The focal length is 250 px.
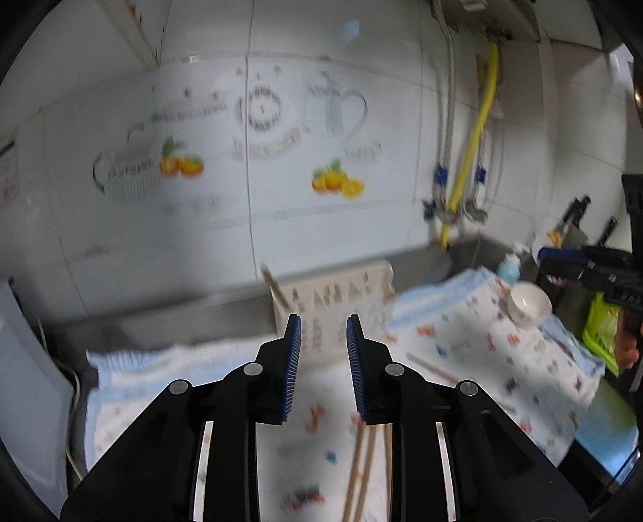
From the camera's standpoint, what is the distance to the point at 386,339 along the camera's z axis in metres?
0.44

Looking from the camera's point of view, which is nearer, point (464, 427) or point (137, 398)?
point (464, 427)

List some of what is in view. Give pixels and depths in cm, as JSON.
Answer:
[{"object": "patterned cloth", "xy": [482, 353], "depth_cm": 38.6}]

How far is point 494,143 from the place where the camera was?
514 millimetres

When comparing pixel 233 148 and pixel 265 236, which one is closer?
pixel 233 148

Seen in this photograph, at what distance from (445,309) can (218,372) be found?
1.593 feet

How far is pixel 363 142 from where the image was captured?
37.8cm

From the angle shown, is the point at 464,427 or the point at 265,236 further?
the point at 265,236

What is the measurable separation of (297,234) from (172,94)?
0.964 ft

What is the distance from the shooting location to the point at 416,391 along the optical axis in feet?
0.21

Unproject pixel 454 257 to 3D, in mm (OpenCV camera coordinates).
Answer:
(354, -8, 608)

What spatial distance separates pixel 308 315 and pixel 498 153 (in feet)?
2.15

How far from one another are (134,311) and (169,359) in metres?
0.10

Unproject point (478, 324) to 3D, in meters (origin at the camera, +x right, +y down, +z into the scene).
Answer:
(0.345, 0.143, 0.461)

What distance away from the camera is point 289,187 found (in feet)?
1.18

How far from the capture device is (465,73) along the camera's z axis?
1.293ft

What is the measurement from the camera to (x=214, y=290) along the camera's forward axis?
376mm

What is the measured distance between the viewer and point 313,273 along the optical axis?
0.45 meters
